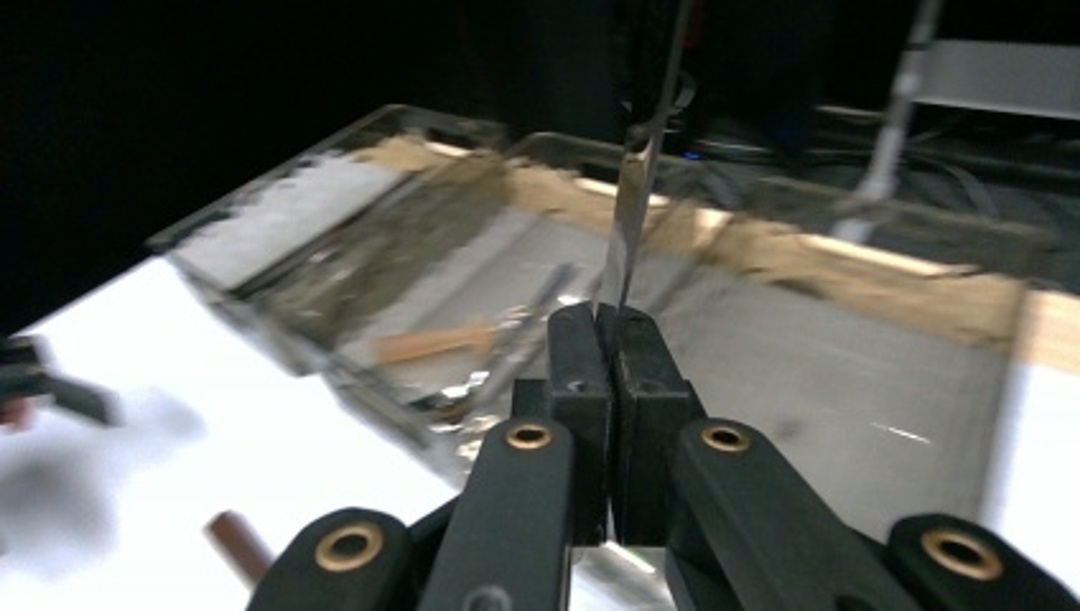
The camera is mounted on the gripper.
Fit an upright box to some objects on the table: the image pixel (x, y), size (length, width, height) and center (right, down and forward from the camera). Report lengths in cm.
brown wooden stick: [403, 347], [8.2, 2.4, 1.5], [-7.6, 2.4, 39.6] cm

